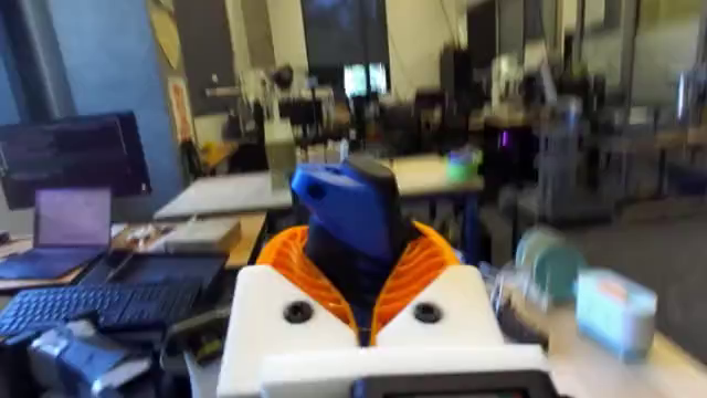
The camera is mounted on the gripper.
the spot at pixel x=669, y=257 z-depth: 2.4 metres
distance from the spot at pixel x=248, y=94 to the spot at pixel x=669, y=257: 3.0 metres
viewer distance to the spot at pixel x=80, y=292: 0.7 metres
